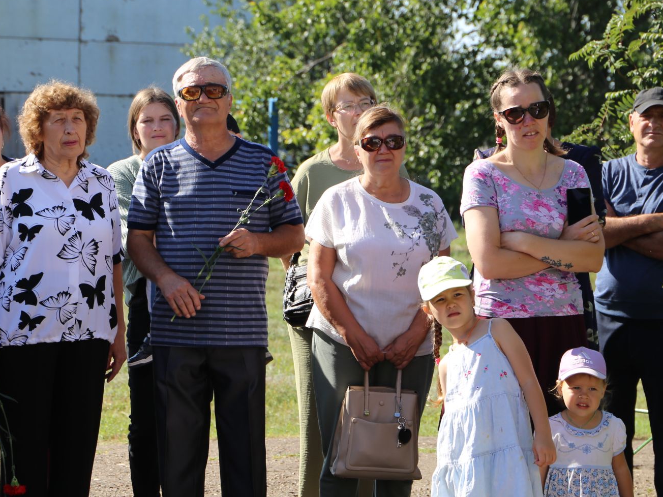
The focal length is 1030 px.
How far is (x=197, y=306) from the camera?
4.37 meters

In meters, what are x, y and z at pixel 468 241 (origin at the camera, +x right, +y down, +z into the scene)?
(0.59, -0.03, 4.41)

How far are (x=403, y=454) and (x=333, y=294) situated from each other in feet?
2.52

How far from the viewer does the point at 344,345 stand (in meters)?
4.66

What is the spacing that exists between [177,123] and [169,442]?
190cm

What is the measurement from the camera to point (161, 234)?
15.0 feet

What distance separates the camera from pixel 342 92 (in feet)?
17.4

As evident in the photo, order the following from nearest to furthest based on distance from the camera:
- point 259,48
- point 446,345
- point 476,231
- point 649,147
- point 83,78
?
point 476,231, point 649,147, point 446,345, point 259,48, point 83,78

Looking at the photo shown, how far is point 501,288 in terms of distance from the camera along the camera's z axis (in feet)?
14.2

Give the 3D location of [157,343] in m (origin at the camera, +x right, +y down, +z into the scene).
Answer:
(-0.77, 0.42, 4.56)

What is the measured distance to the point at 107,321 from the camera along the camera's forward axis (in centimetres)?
454

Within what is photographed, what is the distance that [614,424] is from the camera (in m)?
4.20

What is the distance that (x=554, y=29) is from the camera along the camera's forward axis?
47.3 ft

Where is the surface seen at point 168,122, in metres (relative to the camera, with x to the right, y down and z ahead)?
(-0.88, -0.68, 5.56)

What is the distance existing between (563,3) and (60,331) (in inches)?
456

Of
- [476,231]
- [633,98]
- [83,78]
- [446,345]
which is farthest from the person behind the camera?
[83,78]

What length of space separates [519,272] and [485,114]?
11577mm

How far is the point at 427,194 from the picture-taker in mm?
4819

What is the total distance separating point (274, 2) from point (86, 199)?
15.7m

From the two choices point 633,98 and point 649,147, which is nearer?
point 649,147

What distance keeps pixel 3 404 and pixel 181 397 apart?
79 cm

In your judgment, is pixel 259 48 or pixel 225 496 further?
pixel 259 48

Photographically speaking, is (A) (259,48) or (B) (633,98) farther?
(A) (259,48)
